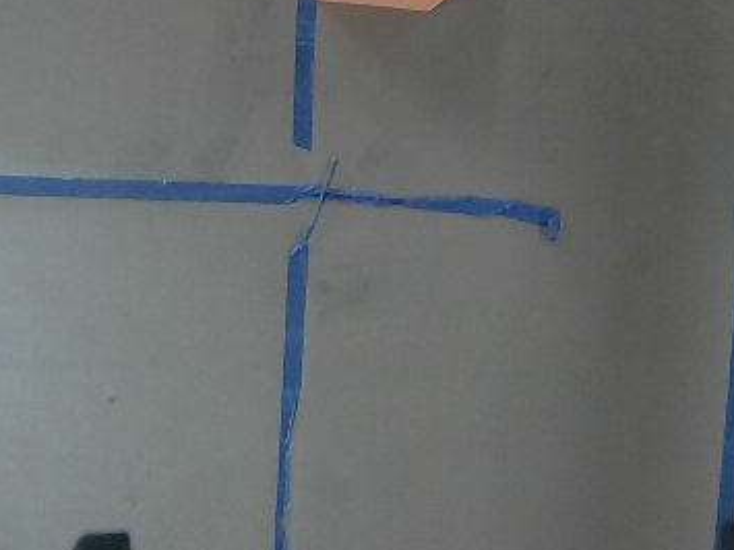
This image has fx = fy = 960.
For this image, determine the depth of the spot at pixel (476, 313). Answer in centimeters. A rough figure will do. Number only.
50

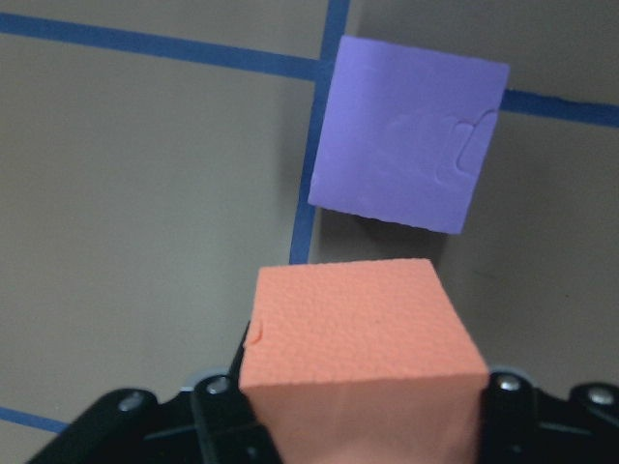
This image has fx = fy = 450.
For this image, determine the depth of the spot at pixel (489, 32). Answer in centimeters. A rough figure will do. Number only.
21

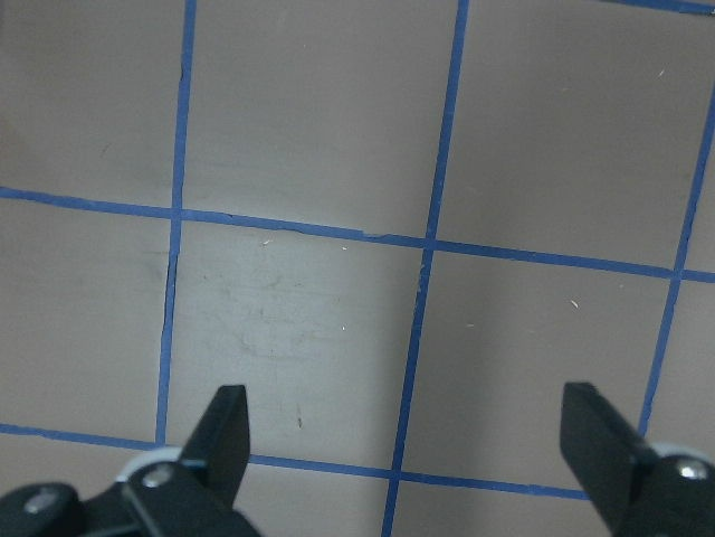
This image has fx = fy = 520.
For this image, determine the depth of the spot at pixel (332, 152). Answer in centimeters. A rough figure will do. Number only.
48

